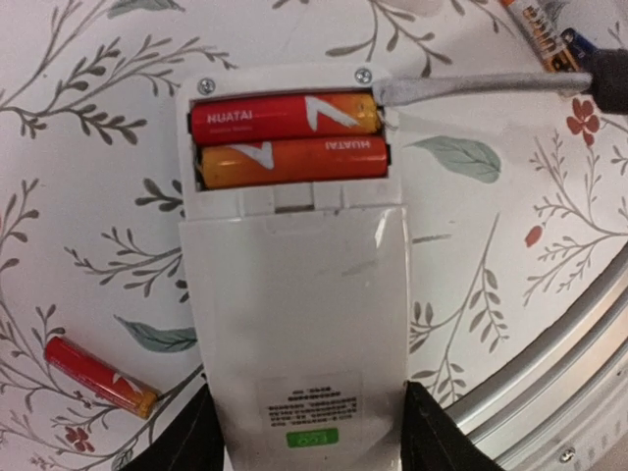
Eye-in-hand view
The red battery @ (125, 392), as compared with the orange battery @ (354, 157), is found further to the left in the image.
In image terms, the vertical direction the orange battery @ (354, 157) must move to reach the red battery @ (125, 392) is down.
